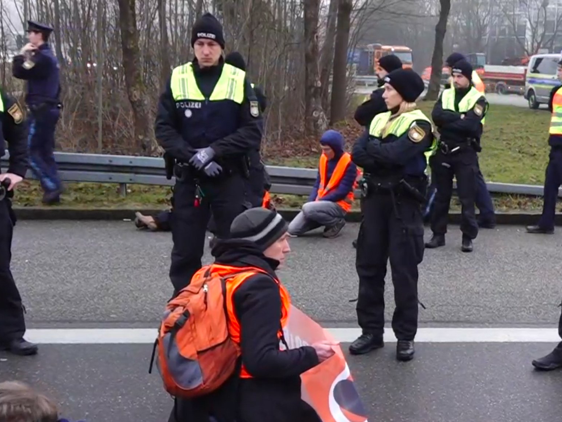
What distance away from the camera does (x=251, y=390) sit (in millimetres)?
3275

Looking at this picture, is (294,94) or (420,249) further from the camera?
(294,94)

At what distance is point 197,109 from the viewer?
5.49m

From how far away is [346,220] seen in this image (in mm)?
9773

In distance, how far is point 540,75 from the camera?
28.2 m

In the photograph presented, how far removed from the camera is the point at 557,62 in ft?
90.8

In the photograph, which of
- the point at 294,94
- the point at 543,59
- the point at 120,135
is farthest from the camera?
the point at 543,59

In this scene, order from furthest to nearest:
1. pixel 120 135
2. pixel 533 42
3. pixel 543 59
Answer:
pixel 533 42, pixel 543 59, pixel 120 135

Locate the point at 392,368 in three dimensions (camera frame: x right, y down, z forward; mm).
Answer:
(687, 969, 5297)

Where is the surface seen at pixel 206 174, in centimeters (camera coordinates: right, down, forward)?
(-46, -23, 536)

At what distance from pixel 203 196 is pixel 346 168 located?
3574 mm

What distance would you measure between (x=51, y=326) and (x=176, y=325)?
3097 mm

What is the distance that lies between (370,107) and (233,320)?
3933mm

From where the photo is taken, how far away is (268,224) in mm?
3426

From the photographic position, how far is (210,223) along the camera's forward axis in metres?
5.57

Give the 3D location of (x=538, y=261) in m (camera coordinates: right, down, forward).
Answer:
(2.46, 0.49, 8.16)

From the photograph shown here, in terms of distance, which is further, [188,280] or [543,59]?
[543,59]

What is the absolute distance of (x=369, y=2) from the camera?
22.5 metres

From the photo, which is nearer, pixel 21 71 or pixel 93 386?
pixel 93 386

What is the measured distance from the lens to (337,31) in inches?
706

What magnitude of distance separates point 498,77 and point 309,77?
28.6 metres

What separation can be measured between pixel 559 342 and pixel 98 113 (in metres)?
9.01

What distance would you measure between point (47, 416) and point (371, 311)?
10.9ft
